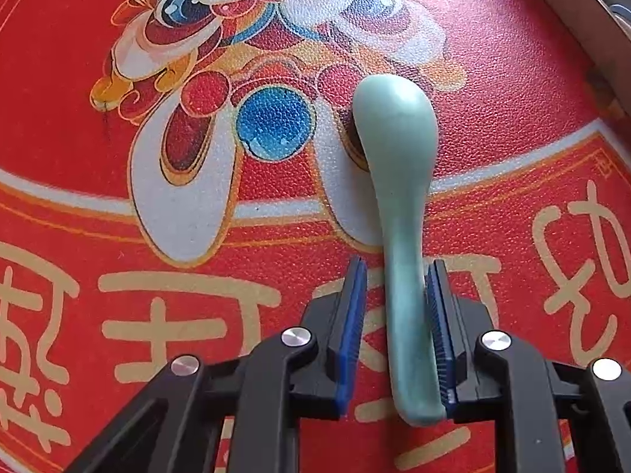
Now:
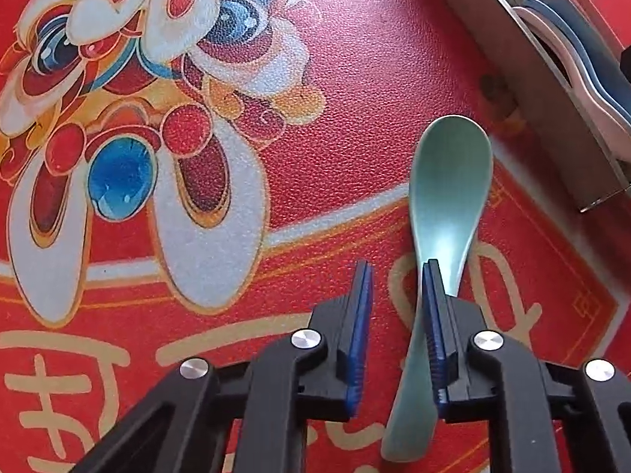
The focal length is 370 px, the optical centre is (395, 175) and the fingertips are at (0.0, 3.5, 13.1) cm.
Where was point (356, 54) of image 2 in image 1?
[484, 39]
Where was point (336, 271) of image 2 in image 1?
[490, 218]
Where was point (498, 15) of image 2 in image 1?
[596, 14]
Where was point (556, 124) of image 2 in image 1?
out of view
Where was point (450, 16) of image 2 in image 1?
[550, 14]
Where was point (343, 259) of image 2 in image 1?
[496, 208]
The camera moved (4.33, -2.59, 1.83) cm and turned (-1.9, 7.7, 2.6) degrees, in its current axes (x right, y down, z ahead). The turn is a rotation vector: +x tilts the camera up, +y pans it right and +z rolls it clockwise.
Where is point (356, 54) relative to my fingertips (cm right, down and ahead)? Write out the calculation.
Same point in image 1: (484, 39)
Lens distortion: too large to triangulate
Depth by eye ≈ 19.5 cm
Right of the camera ≈ -2.1 cm
Down from the camera ≈ -6.7 cm
Offset = (right, down, depth) − fingertips = (-2.1, -6.7, 19.5) − (0.0, 3.5, 13.1) = (-2.1, -10.2, 6.4) cm
Between the fingers? no
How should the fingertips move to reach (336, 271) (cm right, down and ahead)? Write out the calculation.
Same point in image 1: (490, 218)
Lens distortion: small
Corrected for the turn = (490, 218) rotated by (1.9, -7.7, -2.6) degrees = (440, 202)
Parallax in x = 440 − 336 = 104 px
Pixels from centre = 440 − 395 = 45 px
Depth = (focal length × move right − pixels from centre × move ahead) ÷ parallax = (370 × 4.33 − 45 × 1.83) ÷ 104 = (1602.1 − 82.35) ÷ 104 = 1519.75 ÷ 104 = 14.6 cm
Right of the camera = (x − centre x) × depth ÷ focal length = (336 − 395) × 14.6 ÷ 370 = -2.3 cm
Down from the camera = (y − centre y) × depth ÷ focal length = (271 − 175) × 14.6 ÷ 370 = 3.8 cm
Offset = (right, down, depth) − fingertips = (-2.3, 3.8, 14.6) − (0.0, 3.5, 13.1) = (-2.3, 0.3, 1.5) cm
Between the fingers? maybe
